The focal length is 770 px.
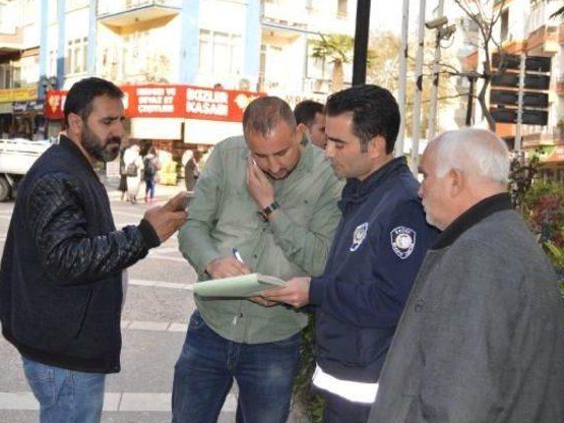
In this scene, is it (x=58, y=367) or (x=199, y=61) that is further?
(x=199, y=61)

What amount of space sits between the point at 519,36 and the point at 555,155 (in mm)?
12436

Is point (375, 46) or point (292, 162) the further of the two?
point (375, 46)

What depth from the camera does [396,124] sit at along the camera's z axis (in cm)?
276

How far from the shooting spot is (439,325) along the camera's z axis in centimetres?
185

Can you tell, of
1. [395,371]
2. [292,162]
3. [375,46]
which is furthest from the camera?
[375,46]

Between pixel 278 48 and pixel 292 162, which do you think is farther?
pixel 278 48

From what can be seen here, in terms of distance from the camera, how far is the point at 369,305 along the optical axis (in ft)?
8.19

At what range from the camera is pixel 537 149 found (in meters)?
17.1

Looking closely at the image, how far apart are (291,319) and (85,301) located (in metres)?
0.87

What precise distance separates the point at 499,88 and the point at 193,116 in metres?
20.9

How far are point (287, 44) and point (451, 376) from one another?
118 ft

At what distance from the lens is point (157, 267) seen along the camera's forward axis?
36.6ft

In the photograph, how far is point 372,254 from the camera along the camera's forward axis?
2535 millimetres

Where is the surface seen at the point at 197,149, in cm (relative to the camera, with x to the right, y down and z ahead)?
(-368, -269, 3352)

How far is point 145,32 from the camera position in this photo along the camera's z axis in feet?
112

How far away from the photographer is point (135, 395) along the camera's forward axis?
544cm

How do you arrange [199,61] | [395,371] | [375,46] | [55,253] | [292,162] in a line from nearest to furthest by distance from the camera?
[395,371] < [55,253] < [292,162] < [199,61] < [375,46]

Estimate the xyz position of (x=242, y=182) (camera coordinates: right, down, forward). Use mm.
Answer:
(-163, -119, 3164)

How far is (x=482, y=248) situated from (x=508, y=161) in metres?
0.32

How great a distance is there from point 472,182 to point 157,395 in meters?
3.99

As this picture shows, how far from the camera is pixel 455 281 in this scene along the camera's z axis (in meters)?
1.84

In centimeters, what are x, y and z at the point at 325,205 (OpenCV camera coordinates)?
(18, -2, 313)
